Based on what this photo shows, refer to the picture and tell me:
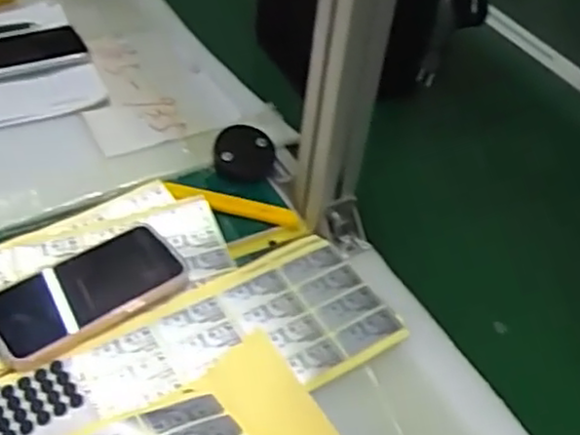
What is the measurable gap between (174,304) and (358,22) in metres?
0.258

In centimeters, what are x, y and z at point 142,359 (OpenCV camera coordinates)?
(-10.8, 10.4, 51.9)

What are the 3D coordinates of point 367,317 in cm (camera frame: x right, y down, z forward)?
(6.1, 8.0, 55.6)

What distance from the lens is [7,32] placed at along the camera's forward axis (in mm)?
798

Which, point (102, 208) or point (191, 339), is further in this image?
point (102, 208)

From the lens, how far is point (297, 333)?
544mm

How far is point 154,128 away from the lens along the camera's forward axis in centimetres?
71.3

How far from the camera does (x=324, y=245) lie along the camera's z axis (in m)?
0.607

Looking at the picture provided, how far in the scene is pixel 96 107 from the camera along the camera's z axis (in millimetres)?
723

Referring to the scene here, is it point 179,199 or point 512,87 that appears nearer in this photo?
point 179,199

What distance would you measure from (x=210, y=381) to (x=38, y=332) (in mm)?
134

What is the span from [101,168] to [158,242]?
0.115 m

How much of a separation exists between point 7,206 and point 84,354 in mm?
179

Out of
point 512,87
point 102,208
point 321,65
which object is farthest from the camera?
point 512,87

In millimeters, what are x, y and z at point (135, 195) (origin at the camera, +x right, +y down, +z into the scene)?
(-139, -20, 640)

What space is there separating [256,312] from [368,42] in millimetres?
224

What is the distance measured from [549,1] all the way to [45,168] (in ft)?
2.671

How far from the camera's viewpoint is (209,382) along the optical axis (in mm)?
500

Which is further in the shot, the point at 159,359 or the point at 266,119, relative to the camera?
the point at 266,119

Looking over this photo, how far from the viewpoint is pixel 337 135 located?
57.9 centimetres

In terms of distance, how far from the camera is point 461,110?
0.813 meters

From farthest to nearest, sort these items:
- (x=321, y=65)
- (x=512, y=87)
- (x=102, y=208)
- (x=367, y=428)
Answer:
(x=512, y=87)
(x=102, y=208)
(x=321, y=65)
(x=367, y=428)

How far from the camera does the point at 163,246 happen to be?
595 mm
